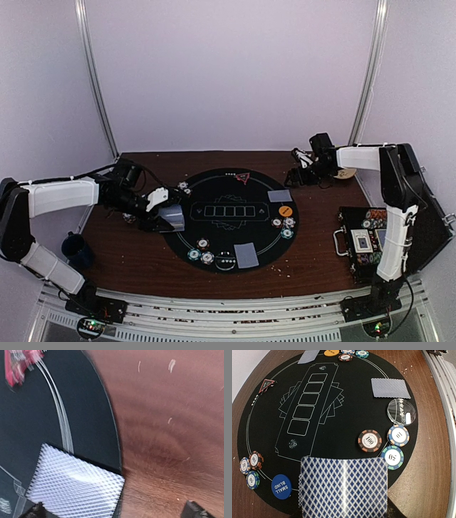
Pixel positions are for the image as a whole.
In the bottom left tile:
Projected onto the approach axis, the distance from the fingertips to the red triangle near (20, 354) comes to 155 mm.
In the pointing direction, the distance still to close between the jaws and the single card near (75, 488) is 57 mm.
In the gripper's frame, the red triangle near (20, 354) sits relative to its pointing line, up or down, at 83 mm up.
